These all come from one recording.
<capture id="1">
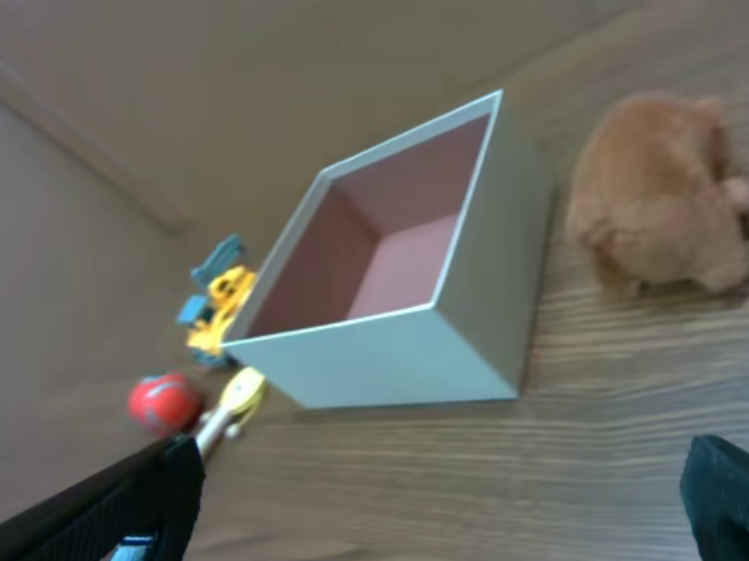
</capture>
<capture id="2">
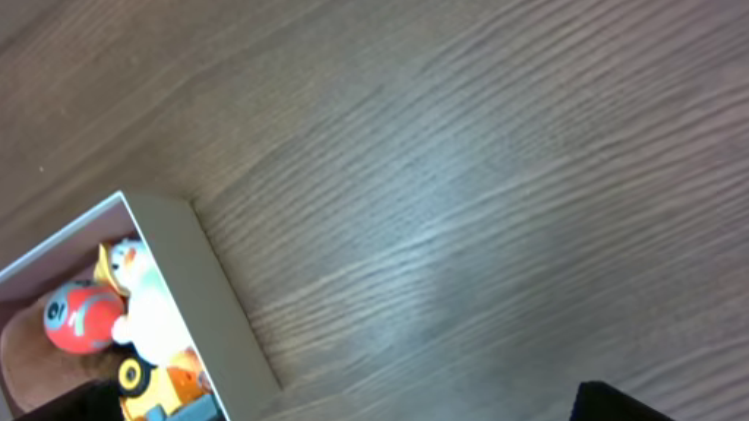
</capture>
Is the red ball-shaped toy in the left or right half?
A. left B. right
A
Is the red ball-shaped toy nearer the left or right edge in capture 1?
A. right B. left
B
